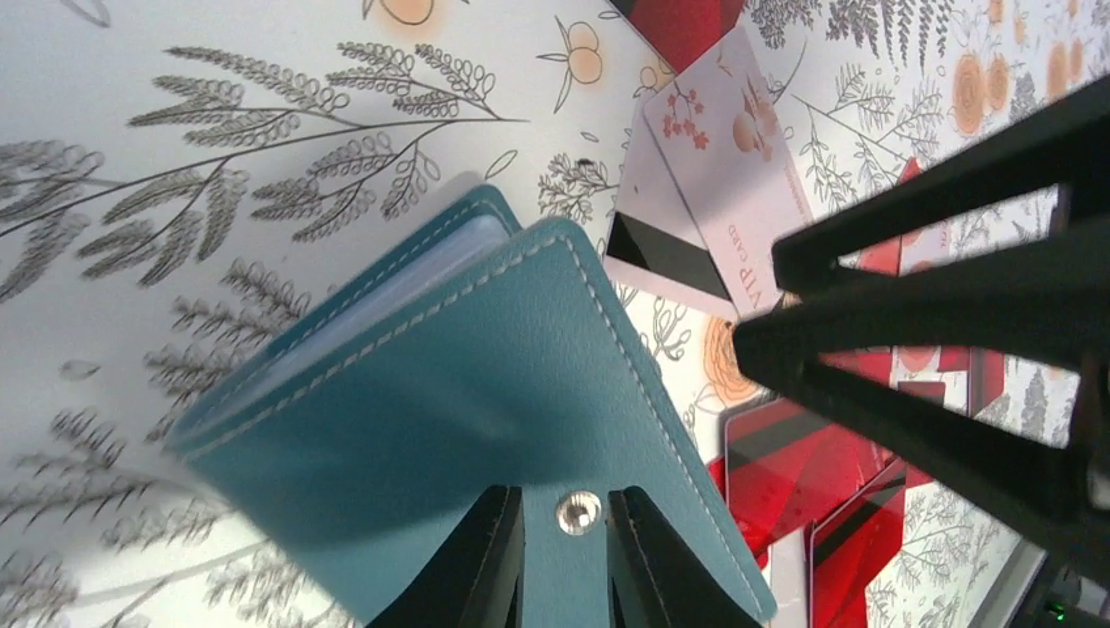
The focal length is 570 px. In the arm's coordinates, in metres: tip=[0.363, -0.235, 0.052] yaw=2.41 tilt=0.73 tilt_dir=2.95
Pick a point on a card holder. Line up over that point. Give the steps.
Card holder: pixel (495, 386)
Spot straight below the gripper: (552, 508)
Offset right in the image: about -0.010 m
Offset up in the image: about 0.023 m
Image right, in the arm's axes = (cos(yaw), sin(yaw)) = (cos(2.41), sin(2.41)) = (-0.744, 0.668)
Image up, in the arm's axes = (-sin(yaw), cos(yaw)) = (-0.668, -0.744)
Move = offset right * image right + offset up * image up = -0.010 * (-0.744, 0.668) + 0.023 * (-0.668, -0.744) = (-0.008, -0.024) m
Goal = tip + move = (0.363, -0.235) + (-0.008, -0.024) = (0.355, -0.259) m
Distance to move = sqrt((-0.008)^2 + (-0.024)^2) = 0.025 m
Lined up before the move (within 0.02 m)? 0.025 >= 0.02, so no
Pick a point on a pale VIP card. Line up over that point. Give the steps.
Pale VIP card: pixel (711, 118)
Spot straight below the gripper: (552, 508)
Offset right in the image: about 0.087 m
Offset up in the image: about 0.086 m
Image right, in the arm's axes = (cos(yaw), sin(yaw)) = (cos(2.41), sin(2.41)) = (-0.744, 0.668)
Image up, in the arm's axes = (-sin(yaw), cos(yaw)) = (-0.668, -0.744)
Move = offset right * image right + offset up * image up = 0.087 * (-0.744, 0.668) + 0.086 * (-0.668, -0.744) = (-0.122, -0.006) m
Goal = tip + move = (0.363, -0.235) + (-0.122, -0.006) = (0.241, -0.241) m
Distance to move = sqrt((-0.122)^2 + (-0.006)^2) = 0.122 m
Lined up before the move (within 0.02 m)? 0.122 >= 0.02, so no
